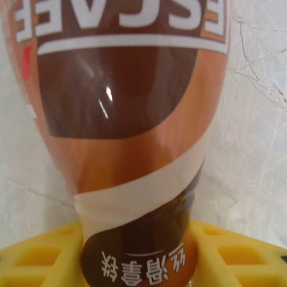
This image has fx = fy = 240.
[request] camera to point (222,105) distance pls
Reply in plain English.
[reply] Seen from the camera, point (222,105) lies at a depth of 10.1 centimeters.
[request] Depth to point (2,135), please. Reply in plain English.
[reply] The distance between the camera and point (2,135) comes out to 8.8 centimeters.
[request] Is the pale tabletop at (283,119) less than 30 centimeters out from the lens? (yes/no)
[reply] yes
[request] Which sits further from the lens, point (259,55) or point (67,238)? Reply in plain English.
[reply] Of point (67,238) and point (259,55), the more remote from the camera is point (259,55).
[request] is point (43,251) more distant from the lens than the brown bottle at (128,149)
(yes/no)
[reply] yes
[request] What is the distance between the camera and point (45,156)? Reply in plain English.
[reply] Point (45,156) lies at roughly 9.0 centimeters from the camera.
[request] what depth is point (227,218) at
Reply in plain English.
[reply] Point (227,218) appears at a camera distance of 10.2 centimeters.
